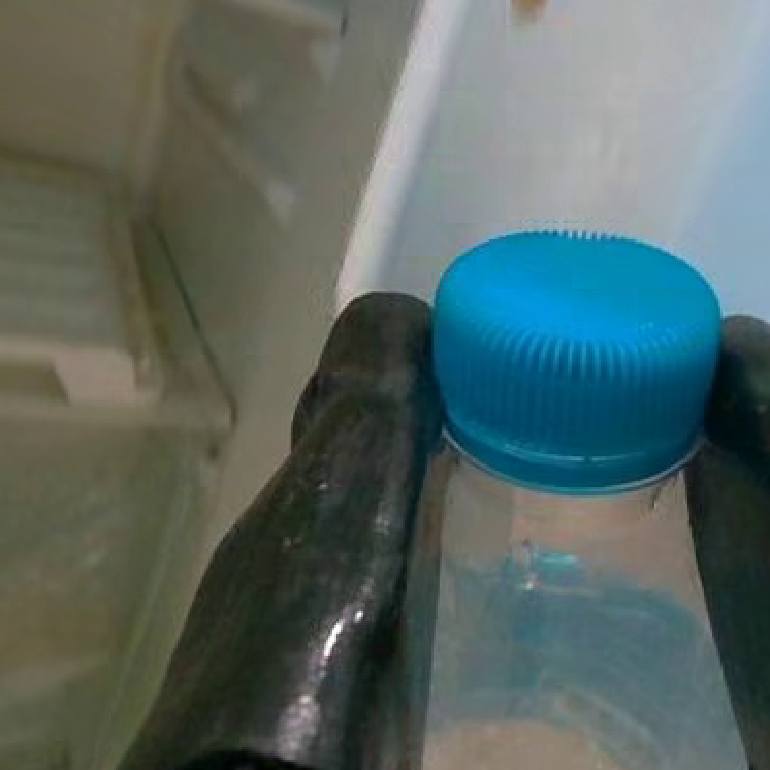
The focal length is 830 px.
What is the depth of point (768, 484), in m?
0.07
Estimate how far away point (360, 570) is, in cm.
5.9
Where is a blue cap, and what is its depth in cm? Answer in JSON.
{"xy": [572, 360], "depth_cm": 7.6}
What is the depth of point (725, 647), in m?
0.08
